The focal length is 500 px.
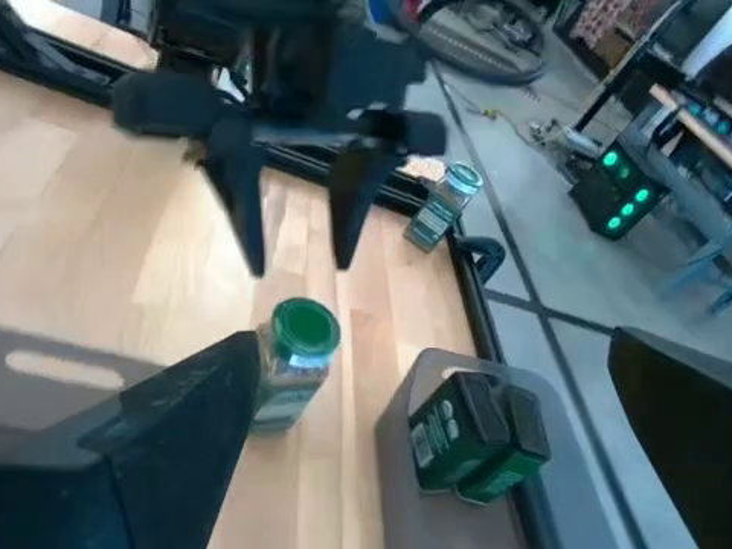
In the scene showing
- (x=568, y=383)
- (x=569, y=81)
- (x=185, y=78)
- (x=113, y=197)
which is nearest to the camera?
(x=185, y=78)

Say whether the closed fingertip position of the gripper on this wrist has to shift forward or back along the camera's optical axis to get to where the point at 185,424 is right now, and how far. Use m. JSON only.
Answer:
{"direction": "back", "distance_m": 0.033}

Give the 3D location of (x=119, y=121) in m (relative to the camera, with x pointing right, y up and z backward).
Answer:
(-0.120, 0.075, -0.244)

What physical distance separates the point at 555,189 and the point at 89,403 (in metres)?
3.434

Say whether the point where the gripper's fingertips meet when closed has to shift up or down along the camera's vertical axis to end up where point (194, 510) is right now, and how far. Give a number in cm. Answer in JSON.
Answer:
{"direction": "down", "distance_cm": 2.0}

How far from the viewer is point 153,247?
0.432 meters

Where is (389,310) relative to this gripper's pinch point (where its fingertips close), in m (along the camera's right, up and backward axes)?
(0.011, -0.019, -0.405)

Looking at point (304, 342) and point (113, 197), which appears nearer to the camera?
point (304, 342)

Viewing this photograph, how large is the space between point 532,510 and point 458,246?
0.327 metres

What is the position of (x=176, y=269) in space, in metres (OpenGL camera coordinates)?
(-0.162, 0.005, -0.428)

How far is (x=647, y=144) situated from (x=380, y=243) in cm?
321.4

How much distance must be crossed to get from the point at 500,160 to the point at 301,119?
3.190 metres

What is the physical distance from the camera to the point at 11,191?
408 millimetres

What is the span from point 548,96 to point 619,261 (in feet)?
7.853

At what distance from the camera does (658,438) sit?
0.089 metres

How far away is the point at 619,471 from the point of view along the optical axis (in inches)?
68.14

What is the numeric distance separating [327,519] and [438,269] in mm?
336

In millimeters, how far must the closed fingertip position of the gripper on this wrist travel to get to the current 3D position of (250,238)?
190

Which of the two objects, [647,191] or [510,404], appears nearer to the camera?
[510,404]

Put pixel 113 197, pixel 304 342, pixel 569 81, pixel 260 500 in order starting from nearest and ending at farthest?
pixel 304 342 → pixel 260 500 → pixel 113 197 → pixel 569 81

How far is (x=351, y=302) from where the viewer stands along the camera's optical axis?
496 millimetres

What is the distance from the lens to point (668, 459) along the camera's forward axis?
0.086 meters

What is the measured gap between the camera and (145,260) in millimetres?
420

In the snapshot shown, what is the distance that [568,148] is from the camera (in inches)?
149.11

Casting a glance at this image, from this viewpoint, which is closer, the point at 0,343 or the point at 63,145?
the point at 0,343

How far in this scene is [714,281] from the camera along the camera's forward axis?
3.046 meters

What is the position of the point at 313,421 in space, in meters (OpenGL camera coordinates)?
(-0.040, -0.114, -0.386)
